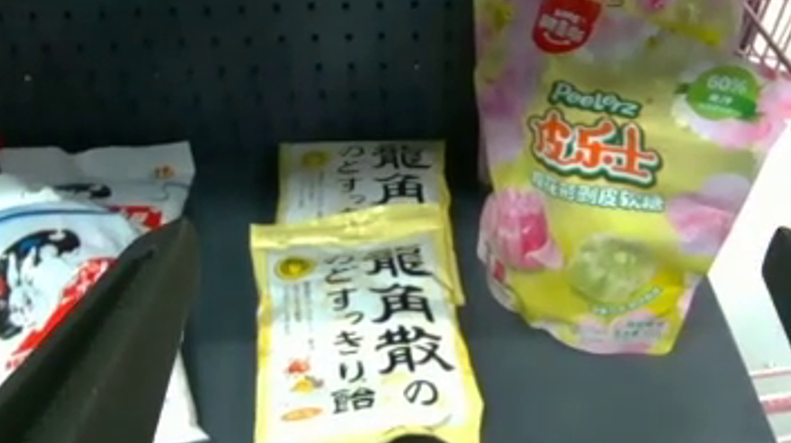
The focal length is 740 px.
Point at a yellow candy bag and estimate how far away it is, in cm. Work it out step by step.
Location: (366, 365)
Edges: (259, 348), (455, 324)
Size in pixels = sqrt((455 - 259)^2 + (348 - 324)^2) = 197 px
True size: about 11.3 cm
Distance = focal length * true size / size in pixels = 740 * 11.3 / 197 = 42.4 cm
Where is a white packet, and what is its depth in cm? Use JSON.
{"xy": [25, 242], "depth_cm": 41.9}
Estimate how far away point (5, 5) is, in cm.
49.1
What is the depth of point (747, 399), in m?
0.427
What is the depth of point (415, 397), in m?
0.394
